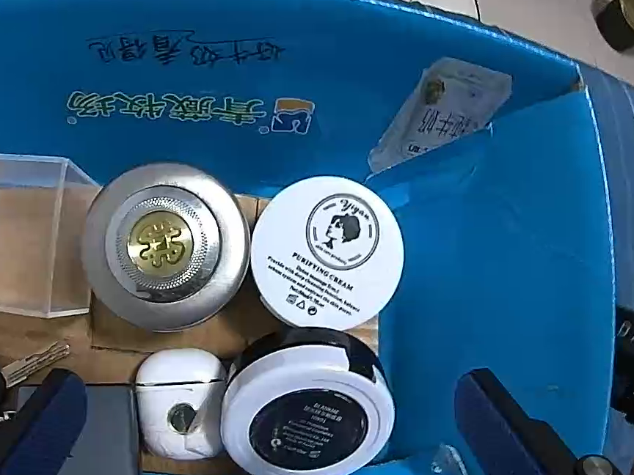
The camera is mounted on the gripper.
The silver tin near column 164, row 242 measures 6.7 centimetres across.
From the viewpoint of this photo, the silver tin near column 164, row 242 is 16.8 centimetres away.
